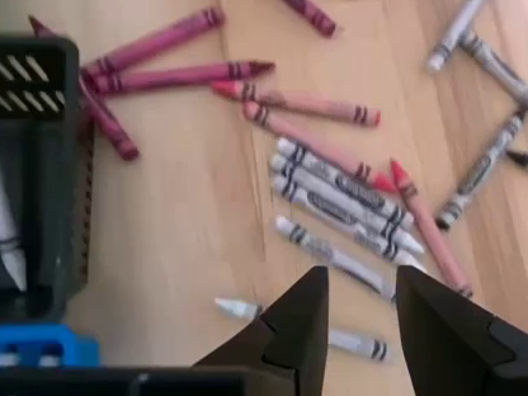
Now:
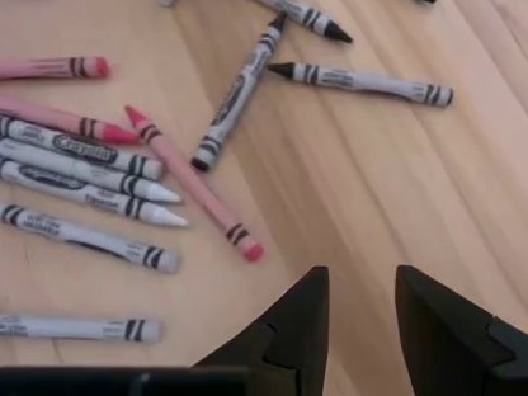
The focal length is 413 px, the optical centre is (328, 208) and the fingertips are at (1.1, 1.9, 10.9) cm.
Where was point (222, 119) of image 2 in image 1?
[468, 192]
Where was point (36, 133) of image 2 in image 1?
[323, 169]
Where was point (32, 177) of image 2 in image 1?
[317, 206]
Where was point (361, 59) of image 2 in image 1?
out of view
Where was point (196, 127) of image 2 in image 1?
[439, 190]
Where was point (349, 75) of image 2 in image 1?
out of view
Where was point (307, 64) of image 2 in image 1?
out of view
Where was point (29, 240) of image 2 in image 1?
[301, 256]
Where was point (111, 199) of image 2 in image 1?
[375, 240]
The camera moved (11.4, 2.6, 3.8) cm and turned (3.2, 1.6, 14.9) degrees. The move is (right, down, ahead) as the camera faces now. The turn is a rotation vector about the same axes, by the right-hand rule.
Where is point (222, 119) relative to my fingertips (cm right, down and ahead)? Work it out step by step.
Match in image 1: (468, 192)
Lens distortion: small
Corrected for the turn = (468, 192) rotated by (-3.2, -1.6, -14.9) degrees = (449, 181)
Shift in x = 449 - 222 = 227 px
Pixels from centre = 449 - 328 = 121 px
Depth = (focal length * move right - pixels from centre * move ahead) / shift = (413 * 11.4 - 121 * 3.8) / 227 = (4708.2 - 459.8) / 227 = 4248.4 / 227 = 18.7 cm
Right of the camera = (x - centre x) * depth / focal length = (222 - 328) * 18.7 / 413 = -4.8 cm
Down from the camera = (y - centre y) * depth / focal length = (119 - 208) * 18.7 / 413 = -4.0 cm
Offset = (right, down, depth) - fingertips = (-4.8, -4.0, 18.7) - (1.1, 1.9, 10.9) = (-5.9, -5.9, 7.8) cm
Between the fingers? no
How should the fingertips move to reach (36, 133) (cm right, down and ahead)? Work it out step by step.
Match in image 1: (323, 169)
Lens distortion: small
Corrected for the turn = (323, 169) rotated by (-3.2, -1.6, -14.9) degrees = (305, 196)
Shift in x = 305 - 36 = 269 px
Pixels from centre = 305 - 328 = -23 px
Depth = (focal length * move right - pixels from centre * move ahead) / shift = (413 * 11.4 - (-23) * 3.8) / 269 = (4708.2 - (-87.4)) / 269 = 4795.6 / 269 = 17.8 cm
Right of the camera: about -12.8 cm
Down from the camera: about -3.3 cm
Offset = (right, down, depth) - fingertips = (-12.8, -3.3, 17.8) - (1.1, 1.9, 10.9) = (-13.9, -5.2, 6.9) cm
Between the fingers? no
